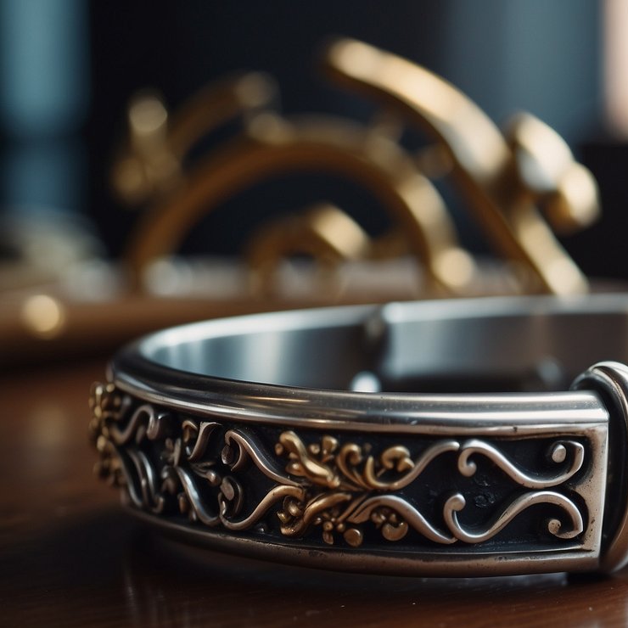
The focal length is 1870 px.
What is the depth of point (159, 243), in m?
0.284
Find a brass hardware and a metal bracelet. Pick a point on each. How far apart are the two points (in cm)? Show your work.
Brass hardware: pixel (372, 159), depth ~ 26.8 cm
Metal bracelet: pixel (517, 429), depth ~ 13.0 cm
Gap across the image ~ 3.9 cm
Depth gap = 26.8 - 13.0 = 13.8 cm
Straight-line distance = sqrt(gap across the image**2 + depth gap**2) = sqrt(3.9**2 + 13.8**2) = 14.3 cm
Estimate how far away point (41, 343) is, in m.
0.246
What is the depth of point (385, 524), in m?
0.131
